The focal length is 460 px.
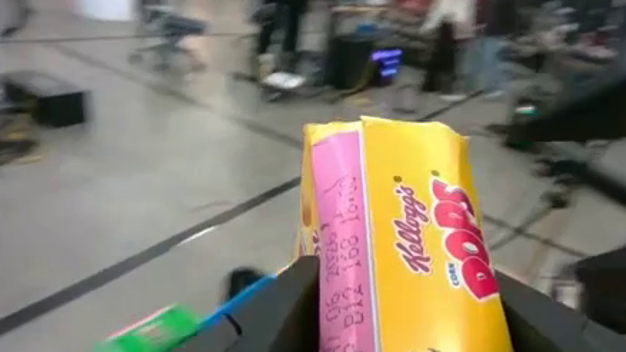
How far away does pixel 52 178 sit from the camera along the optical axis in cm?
247.7

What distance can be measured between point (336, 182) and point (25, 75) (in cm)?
367.8

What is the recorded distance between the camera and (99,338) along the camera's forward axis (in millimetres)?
1581

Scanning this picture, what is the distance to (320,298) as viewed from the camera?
8.4 centimetres

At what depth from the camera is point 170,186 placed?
2586 millimetres

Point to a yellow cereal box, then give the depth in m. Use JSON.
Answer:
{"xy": [406, 242], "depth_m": 0.083}

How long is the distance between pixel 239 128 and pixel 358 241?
11.406 feet

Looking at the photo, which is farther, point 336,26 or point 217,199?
point 336,26

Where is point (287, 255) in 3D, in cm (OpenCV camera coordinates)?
(-11.3, 37.2, 216.9)

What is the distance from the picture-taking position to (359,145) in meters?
0.097

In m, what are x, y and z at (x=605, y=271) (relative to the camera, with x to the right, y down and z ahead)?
(0.105, 0.034, 0.157)

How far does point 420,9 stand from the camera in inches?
195.57

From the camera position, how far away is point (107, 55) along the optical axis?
15.112 ft

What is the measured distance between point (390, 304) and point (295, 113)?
396.7 cm

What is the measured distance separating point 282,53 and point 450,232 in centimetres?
441.3

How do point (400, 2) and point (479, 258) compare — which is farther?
point (400, 2)

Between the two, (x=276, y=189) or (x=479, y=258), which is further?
(x=276, y=189)

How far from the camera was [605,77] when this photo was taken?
20.5cm
